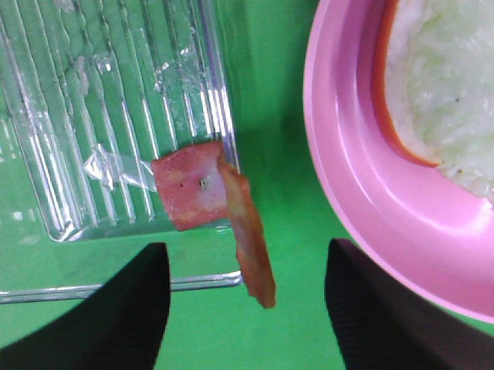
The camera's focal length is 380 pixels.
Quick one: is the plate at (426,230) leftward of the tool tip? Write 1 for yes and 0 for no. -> 0
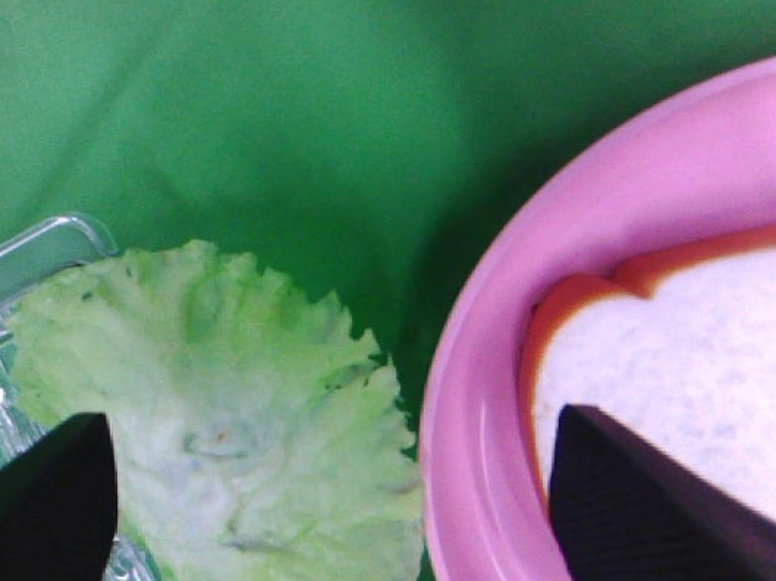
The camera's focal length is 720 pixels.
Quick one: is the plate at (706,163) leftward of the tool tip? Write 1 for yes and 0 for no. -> 0
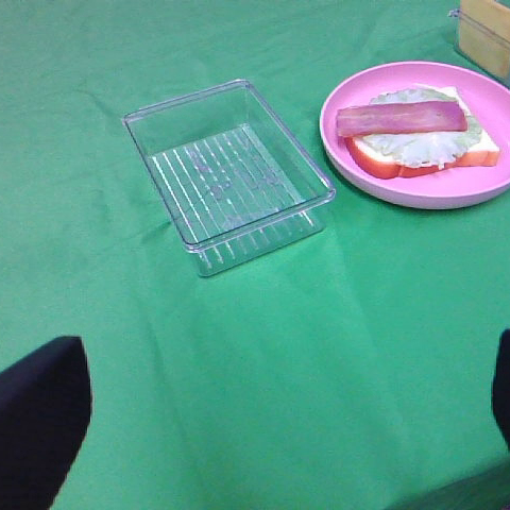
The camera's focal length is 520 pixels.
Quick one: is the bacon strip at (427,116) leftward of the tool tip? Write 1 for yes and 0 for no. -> 0
